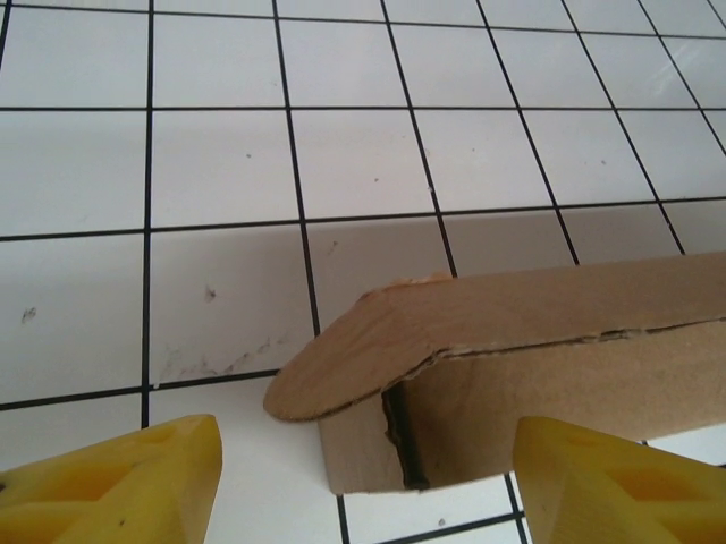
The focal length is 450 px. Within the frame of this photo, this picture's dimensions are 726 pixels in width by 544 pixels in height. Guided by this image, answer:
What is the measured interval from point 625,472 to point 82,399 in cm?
26.0

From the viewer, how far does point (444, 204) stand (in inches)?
13.16

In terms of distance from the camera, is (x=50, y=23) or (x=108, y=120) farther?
(x=50, y=23)

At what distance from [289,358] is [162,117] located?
19.9cm

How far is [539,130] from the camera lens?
38.2 centimetres

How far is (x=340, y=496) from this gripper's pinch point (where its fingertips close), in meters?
0.17

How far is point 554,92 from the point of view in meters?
0.41

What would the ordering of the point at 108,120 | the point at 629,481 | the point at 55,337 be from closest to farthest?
1. the point at 629,481
2. the point at 55,337
3. the point at 108,120

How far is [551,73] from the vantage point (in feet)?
1.36

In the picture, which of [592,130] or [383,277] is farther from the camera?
[592,130]

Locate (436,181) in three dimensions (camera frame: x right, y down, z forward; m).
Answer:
(0.057, -0.070, 0.341)

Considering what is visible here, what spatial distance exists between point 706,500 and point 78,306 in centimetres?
29.0

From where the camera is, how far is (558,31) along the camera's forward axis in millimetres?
443

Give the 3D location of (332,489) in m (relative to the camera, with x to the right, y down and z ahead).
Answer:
(-0.015, 0.115, 0.240)

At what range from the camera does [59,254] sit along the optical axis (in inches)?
10.60

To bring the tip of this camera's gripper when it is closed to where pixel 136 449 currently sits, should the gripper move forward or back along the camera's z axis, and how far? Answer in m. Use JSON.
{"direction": "back", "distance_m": 0.019}

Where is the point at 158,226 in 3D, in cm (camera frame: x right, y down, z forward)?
(-13.1, -3.1, 28.8)

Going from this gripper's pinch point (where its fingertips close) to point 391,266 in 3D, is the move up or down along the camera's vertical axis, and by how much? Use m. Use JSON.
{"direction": "up", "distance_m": 0.039}

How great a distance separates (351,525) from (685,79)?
513mm

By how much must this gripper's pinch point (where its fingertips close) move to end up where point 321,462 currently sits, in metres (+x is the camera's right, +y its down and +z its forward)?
(-0.023, 0.071, 0.155)

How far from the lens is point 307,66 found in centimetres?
36.5

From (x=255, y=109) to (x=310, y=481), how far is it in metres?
0.26

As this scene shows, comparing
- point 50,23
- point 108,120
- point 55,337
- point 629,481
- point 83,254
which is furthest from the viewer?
point 50,23

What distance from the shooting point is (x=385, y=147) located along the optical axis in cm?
34.5

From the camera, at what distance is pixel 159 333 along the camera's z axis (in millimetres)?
262

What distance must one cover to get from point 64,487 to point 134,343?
0.681ft

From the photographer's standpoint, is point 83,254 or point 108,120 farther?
point 108,120
